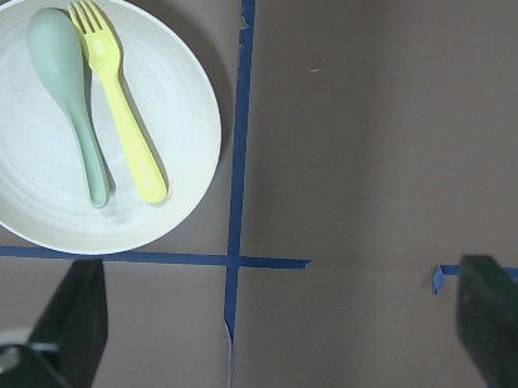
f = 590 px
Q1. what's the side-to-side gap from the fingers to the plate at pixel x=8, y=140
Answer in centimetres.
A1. 19.2 centimetres left.

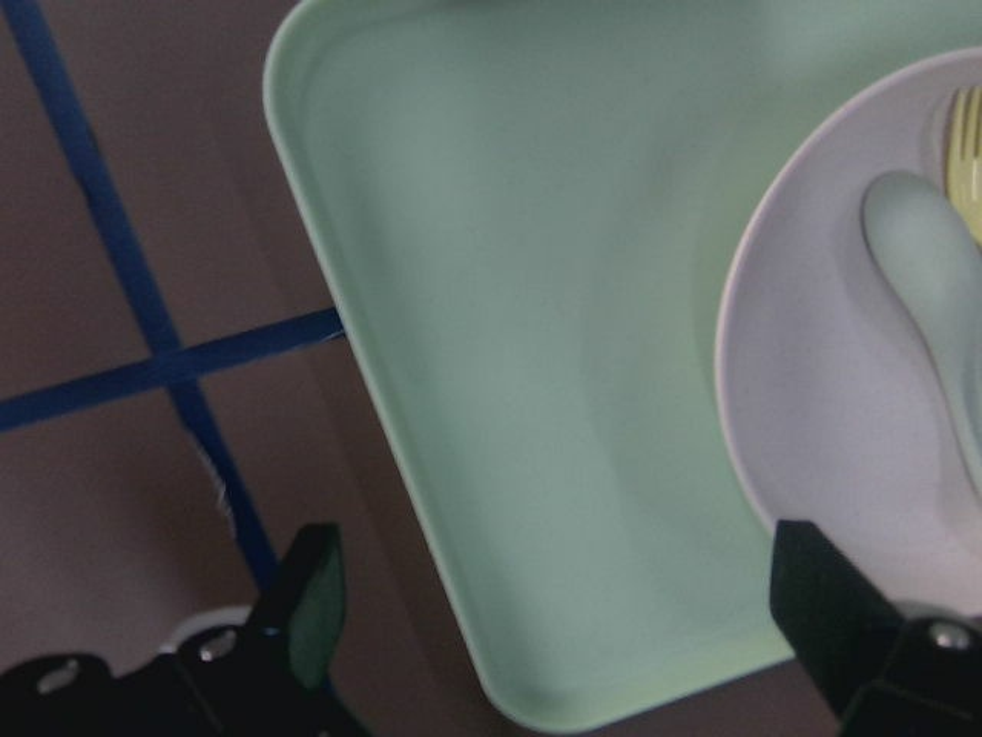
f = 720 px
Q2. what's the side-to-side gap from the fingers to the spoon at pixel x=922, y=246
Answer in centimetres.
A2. 12.4 centimetres right.

